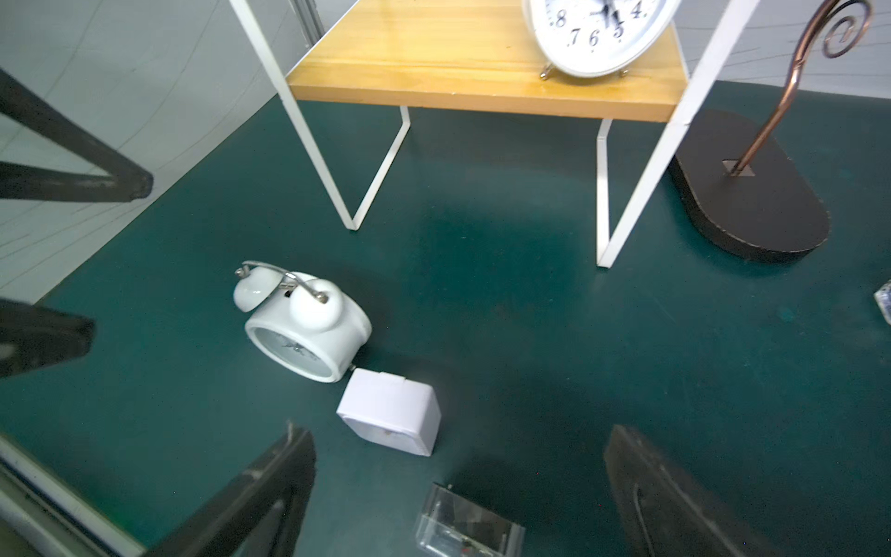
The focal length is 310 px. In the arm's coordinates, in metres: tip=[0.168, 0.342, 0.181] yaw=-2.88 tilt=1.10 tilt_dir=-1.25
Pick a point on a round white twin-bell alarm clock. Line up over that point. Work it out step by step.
Round white twin-bell alarm clock: pixel (307, 326)
Where the gripper would land: (481, 493)
Error right in the image ≈ -0.117 m
Error up in the image ≈ 0.088 m
Image right, in the arm's axes = (cos(yaw), sin(yaw)) = (cos(-2.88), sin(-2.88)) = (-0.966, -0.259)
Image up, in the arm's axes = (-sin(yaw), cos(yaw)) = (0.259, -0.966)
Move = error right × image right + error up × image up = -0.117 × (-0.966, -0.259) + 0.088 × (0.259, -0.966) = (0.136, -0.055) m
Goal = tip + move = (0.168, 0.342) + (0.136, -0.055) = (0.304, 0.287) m
Length of the move = √(0.136² + (-0.055)²) = 0.147 m
Lined up before the move (within 0.02 m)? 0.147 ≥ 0.02, so no
